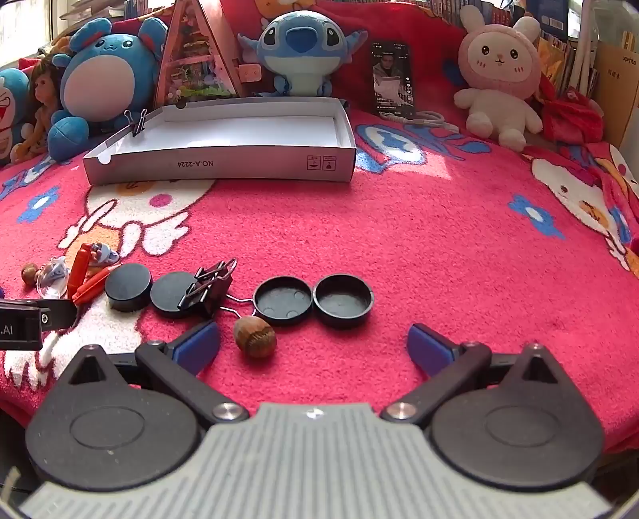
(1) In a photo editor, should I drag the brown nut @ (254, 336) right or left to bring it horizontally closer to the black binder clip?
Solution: Left
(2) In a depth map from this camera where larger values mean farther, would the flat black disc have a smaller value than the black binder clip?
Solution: Yes
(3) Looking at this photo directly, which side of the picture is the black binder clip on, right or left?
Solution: Left
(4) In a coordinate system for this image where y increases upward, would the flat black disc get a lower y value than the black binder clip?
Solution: Yes
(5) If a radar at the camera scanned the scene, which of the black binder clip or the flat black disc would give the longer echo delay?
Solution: The black binder clip
